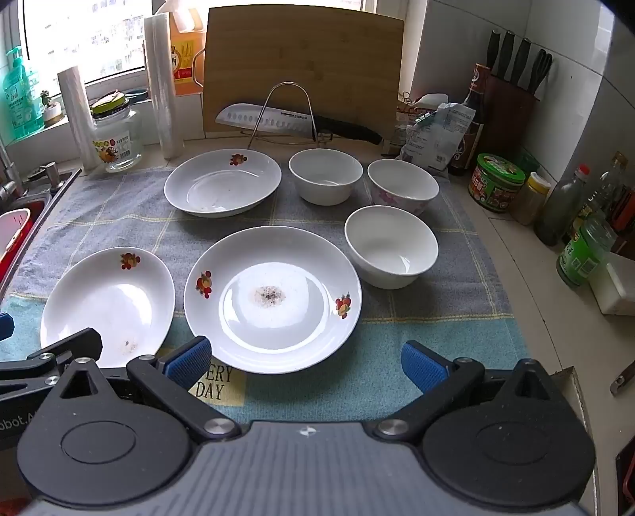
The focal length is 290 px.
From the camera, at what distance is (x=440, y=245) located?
15.93 inches

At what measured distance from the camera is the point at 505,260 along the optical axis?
0.40 metres

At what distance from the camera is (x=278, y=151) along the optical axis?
0.54 metres

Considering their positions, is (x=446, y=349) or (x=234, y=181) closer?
(x=446, y=349)

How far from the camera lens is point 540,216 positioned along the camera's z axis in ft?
1.45

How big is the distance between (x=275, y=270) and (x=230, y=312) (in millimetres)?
75

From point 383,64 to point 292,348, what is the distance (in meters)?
0.50

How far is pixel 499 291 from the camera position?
1.168 ft

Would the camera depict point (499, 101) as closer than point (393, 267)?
No

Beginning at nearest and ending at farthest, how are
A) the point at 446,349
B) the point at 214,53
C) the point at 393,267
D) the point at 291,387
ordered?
the point at 291,387 < the point at 446,349 < the point at 393,267 < the point at 214,53

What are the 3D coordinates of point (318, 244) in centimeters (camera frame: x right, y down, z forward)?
(1.4, -3.2, 34.9)

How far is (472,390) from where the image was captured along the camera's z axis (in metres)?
0.07

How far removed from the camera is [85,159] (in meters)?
0.49

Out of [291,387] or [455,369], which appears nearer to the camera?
[455,369]

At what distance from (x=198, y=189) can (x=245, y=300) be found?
0.758ft

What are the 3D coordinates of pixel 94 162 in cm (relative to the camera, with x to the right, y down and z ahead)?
(-47.5, -24.4, 50.4)

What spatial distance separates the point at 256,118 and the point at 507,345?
525 millimetres

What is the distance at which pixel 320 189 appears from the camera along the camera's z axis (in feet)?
1.29

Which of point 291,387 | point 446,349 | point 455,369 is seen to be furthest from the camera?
point 446,349

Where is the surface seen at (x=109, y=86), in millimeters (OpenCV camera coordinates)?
(-508, -476, 522)

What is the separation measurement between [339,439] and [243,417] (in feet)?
0.74

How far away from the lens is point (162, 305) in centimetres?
29.0

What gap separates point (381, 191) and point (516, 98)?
39.0 cm
